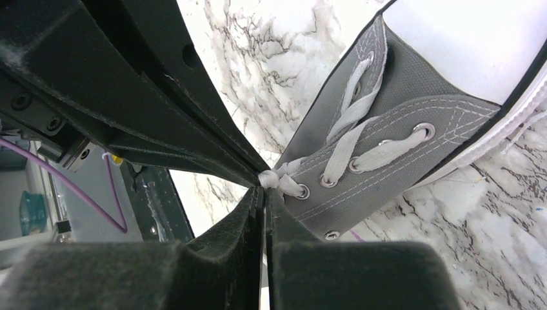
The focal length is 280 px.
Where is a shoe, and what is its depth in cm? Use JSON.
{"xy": [435, 85], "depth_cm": 11.8}
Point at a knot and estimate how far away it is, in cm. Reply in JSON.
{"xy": [268, 177], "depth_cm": 14.9}
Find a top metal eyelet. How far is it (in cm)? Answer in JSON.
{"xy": [426, 126], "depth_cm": 12.1}
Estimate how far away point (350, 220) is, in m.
0.152
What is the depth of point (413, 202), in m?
0.169
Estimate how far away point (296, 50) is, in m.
0.218
